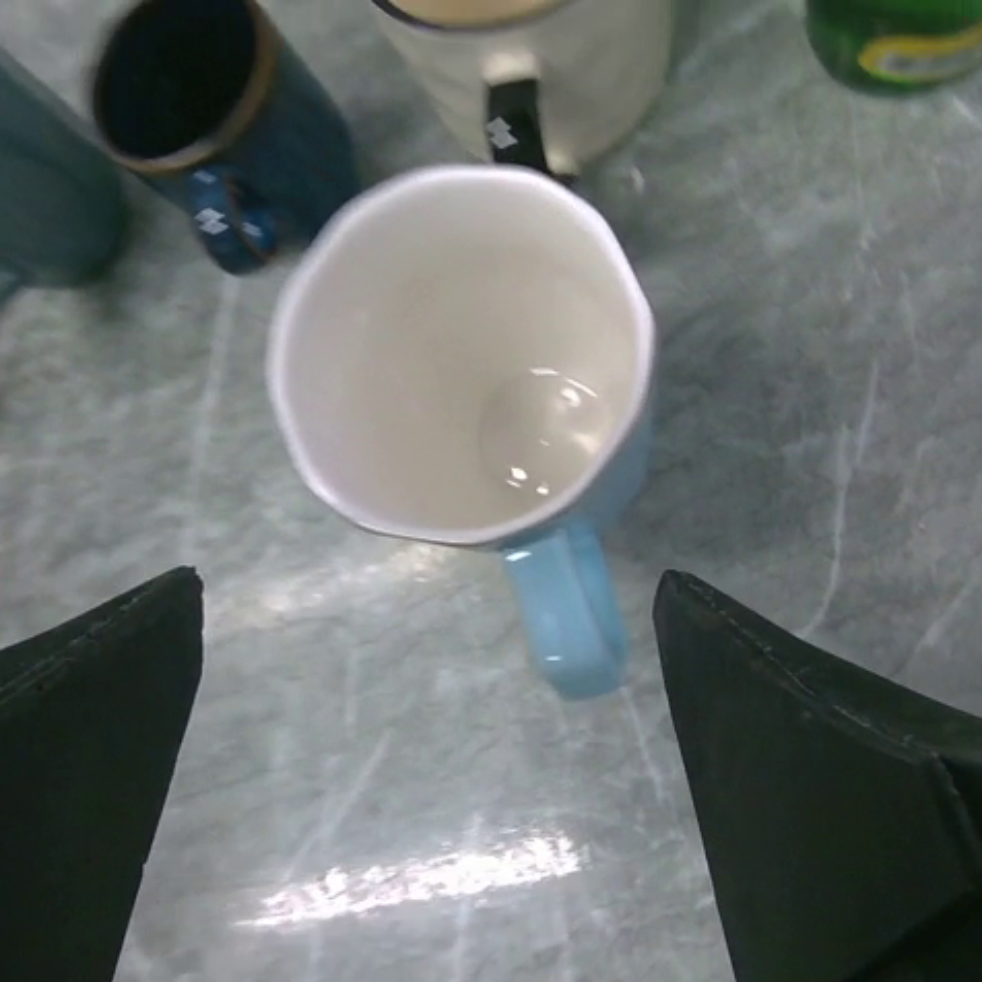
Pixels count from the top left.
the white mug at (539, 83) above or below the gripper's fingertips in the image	Above.
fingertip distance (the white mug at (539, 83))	14.4 cm.
